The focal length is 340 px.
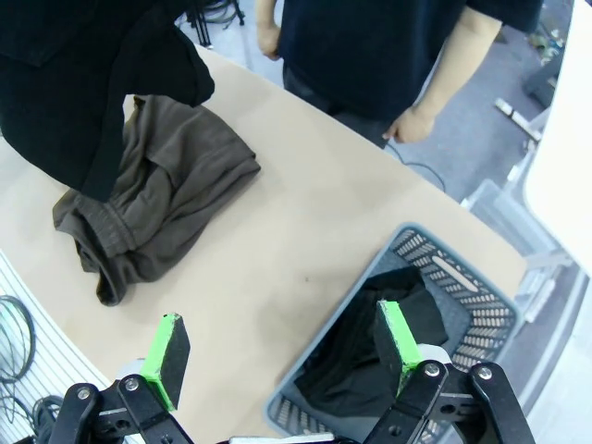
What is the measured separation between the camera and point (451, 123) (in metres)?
1.563

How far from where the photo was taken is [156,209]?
1.540 feet

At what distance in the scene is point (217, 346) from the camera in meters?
0.488

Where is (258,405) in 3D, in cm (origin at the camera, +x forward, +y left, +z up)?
(47.0, 5.7, -27.1)

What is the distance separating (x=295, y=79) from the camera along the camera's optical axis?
0.708 meters

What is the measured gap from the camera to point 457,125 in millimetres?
1562

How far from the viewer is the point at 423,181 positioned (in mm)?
546

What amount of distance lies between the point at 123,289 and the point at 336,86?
532mm

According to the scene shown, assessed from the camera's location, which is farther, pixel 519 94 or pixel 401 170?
pixel 519 94

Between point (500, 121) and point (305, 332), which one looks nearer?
point (305, 332)

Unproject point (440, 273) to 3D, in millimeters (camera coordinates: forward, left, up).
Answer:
(458, -212, -64)

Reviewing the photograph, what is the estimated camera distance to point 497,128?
1.569 metres

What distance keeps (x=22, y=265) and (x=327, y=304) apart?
0.591 m

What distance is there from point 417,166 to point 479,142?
16.60 inches

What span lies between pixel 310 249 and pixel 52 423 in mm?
704

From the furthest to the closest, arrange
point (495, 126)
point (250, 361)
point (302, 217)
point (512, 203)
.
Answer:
point (495, 126)
point (512, 203)
point (302, 217)
point (250, 361)

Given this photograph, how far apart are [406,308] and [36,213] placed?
0.678m

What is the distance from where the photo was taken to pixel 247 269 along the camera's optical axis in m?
0.513

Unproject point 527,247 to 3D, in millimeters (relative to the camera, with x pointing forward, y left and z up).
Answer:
(1415, -1170, -91)

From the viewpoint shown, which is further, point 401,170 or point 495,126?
point 495,126

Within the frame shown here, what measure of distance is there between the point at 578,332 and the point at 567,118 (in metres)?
1.265

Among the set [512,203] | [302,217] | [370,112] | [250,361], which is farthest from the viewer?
[512,203]

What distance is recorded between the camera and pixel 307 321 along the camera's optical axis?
49.8cm
